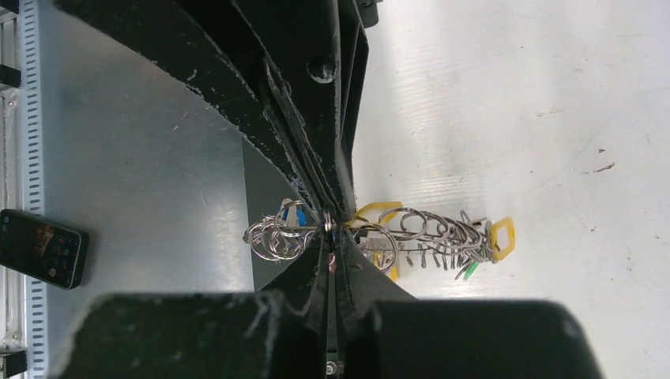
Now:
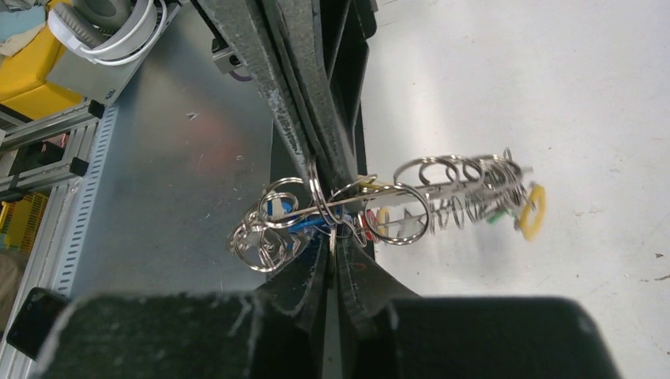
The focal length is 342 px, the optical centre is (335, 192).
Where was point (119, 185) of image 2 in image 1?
[67, 97]
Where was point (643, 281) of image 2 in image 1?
[583, 173]
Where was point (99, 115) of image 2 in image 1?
[15, 9]
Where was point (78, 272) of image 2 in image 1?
[47, 192]
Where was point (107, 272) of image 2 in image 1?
[79, 190]
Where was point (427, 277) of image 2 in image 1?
[398, 178]
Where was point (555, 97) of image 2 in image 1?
out of view
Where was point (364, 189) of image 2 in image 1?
moved
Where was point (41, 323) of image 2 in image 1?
[24, 242]
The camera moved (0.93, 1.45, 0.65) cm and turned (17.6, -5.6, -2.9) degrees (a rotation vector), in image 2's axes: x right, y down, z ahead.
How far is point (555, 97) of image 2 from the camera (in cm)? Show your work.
Same point in image 1: out of view, so can't triangulate
Depth ≈ 34.7 cm
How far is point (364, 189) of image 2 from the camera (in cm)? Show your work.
Same point in image 1: it moved, so can't triangulate
Depth ≈ 11.9 cm
